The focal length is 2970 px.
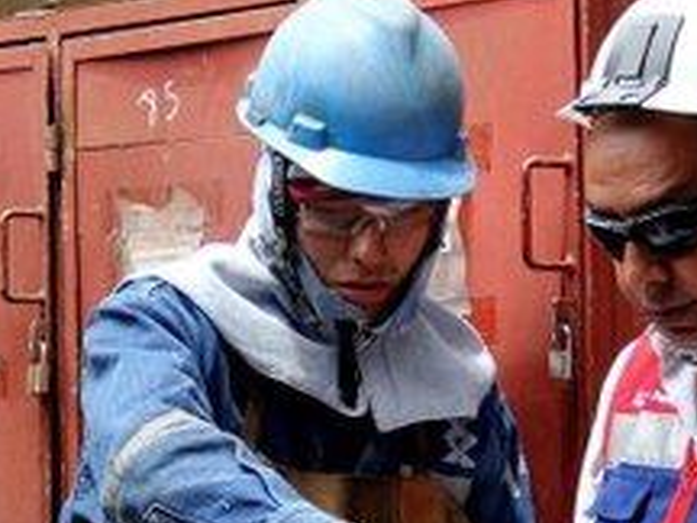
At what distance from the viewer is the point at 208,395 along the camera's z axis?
354 centimetres

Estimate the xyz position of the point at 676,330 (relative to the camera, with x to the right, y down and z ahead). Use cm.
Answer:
(37, 8, 336)

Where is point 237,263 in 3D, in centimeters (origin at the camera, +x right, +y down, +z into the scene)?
(-14, 0, 367)

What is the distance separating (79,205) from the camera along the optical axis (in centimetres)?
518

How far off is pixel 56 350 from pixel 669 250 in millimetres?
2128

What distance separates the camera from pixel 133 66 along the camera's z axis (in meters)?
5.06

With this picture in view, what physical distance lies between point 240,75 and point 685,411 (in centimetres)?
157

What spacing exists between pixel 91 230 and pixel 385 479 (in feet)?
5.21

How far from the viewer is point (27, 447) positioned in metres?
5.32

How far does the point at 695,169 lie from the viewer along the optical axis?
330cm

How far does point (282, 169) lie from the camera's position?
370 centimetres

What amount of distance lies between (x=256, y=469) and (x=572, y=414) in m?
0.95

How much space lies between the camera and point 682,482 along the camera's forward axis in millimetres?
3352

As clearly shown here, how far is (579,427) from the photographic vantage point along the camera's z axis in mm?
4170

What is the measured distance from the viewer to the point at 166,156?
4.96 meters

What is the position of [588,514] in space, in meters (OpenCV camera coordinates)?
(0.29, 0.30, 3.55)

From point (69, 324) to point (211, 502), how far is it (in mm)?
1953

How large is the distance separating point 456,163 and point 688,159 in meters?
0.50
